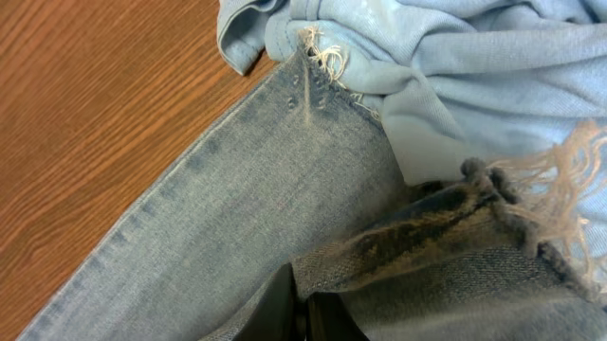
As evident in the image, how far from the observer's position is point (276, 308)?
6.5 cm

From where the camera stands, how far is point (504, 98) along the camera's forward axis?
0.140 m

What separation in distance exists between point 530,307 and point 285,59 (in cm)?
17.6

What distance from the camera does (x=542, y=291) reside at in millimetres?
141

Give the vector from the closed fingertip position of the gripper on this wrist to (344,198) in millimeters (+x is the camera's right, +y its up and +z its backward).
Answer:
(24, 19, -72)

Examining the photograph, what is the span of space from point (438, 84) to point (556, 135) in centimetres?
5.8

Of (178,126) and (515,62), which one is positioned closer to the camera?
(515,62)

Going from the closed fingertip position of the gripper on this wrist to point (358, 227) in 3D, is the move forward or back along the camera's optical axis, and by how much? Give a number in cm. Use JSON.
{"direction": "forward", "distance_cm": 7.0}

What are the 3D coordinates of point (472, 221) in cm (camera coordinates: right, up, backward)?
(8.1, -2.4, -14.4)

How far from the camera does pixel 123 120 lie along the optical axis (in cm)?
20.4

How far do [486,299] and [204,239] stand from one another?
0.155 m

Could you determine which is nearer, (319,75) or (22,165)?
(319,75)

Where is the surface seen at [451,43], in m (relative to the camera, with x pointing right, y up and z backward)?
(0.070, 0.058, -0.140)

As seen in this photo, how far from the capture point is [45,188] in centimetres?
22.0

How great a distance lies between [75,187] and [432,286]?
23.6cm

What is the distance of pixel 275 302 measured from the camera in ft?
0.222

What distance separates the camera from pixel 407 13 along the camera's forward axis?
0.480 ft

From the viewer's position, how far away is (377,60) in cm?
15.6

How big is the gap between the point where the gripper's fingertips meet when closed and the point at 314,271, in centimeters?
7.3

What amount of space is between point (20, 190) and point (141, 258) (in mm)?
117

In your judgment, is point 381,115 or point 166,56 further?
point 166,56

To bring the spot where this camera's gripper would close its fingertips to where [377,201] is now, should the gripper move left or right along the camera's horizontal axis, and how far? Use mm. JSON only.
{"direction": "right", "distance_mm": 41}

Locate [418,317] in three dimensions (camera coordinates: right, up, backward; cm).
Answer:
(6.0, -7.5, -15.5)

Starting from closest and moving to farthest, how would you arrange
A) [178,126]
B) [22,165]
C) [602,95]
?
[602,95], [178,126], [22,165]

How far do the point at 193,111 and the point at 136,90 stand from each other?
0.152ft

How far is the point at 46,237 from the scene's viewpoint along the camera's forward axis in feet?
0.715

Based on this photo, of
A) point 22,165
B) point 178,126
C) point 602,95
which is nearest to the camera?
point 602,95
